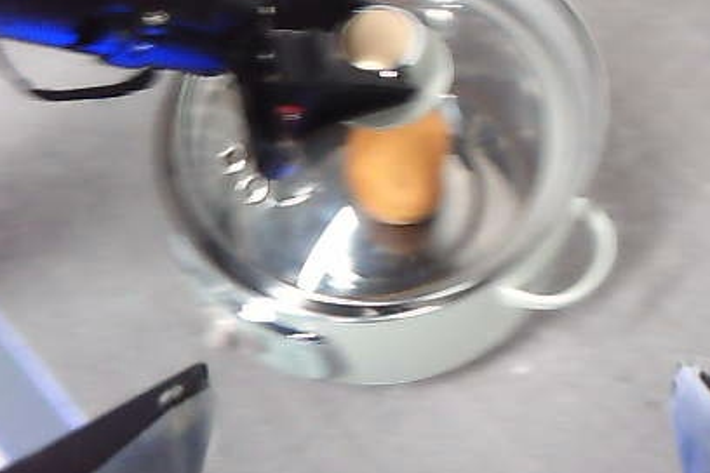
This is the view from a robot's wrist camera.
* **tip-to-lid seen at (519, 46) offset:** 4.5 cm to the right, 0.8 cm up, 35.7 cm forward.
* **tool tip to the pot seen at (449, 339) along axis:** 27.6 cm.
* **the orange-brown potato seen at (395, 176) L/R of the gripper:** Left.
* **approach-axis distance from the gripper tips to the orange-brown potato seen at (395, 176):** 33.4 cm.
* **the pot seen at (449, 339) side-to-side offset from the jaws:** 0.3 cm to the right.
